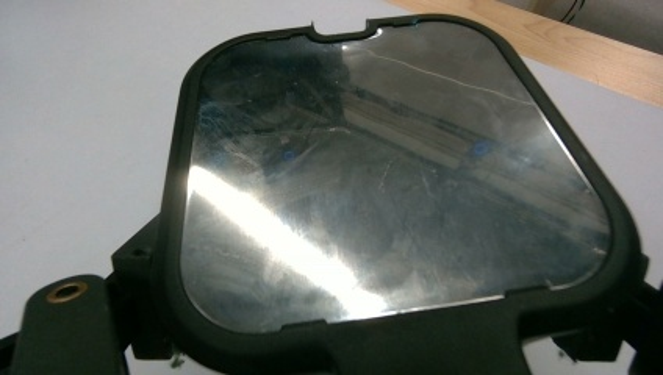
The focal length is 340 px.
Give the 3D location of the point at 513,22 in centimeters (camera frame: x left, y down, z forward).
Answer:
(-14.3, -12.9, 26.4)

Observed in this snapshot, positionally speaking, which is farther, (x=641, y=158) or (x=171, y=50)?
(x=171, y=50)

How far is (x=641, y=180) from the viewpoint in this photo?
0.520 ft

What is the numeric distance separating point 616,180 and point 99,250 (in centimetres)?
23.7

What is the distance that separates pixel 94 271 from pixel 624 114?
27.1cm

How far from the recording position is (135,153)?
175mm

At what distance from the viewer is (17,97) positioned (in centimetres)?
20.2

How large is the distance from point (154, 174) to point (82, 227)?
0.125 feet

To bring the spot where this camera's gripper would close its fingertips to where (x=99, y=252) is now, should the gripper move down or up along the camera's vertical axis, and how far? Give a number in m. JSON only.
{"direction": "down", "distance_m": 0.022}

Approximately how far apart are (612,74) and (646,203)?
0.404 ft

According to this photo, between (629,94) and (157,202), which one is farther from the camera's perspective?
(629,94)

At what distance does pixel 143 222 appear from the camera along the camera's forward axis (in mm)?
153

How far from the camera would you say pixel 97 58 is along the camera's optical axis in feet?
0.725

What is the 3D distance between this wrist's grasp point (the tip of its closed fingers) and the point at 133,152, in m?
0.131

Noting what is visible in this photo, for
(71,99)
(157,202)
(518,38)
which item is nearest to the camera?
(157,202)

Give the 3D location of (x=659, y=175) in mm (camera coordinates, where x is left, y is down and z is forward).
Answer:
(-155, -5, 160)

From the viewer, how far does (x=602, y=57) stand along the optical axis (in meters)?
0.239

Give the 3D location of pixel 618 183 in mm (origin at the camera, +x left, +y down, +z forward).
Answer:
(-135, -2, 158)

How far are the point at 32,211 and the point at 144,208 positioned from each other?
2.11 inches

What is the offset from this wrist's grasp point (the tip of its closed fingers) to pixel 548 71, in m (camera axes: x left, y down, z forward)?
(-0.122, -0.077, 0.091)

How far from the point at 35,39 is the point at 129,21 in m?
0.062

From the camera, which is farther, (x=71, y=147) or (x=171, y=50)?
(x=171, y=50)

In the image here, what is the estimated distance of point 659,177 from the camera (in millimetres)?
159

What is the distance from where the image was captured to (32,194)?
163 mm

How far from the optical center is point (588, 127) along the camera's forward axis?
0.178 metres

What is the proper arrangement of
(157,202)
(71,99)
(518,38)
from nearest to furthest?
(157,202) < (71,99) < (518,38)

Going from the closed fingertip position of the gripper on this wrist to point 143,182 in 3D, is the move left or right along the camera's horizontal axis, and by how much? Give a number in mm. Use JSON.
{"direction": "left", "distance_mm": 101}
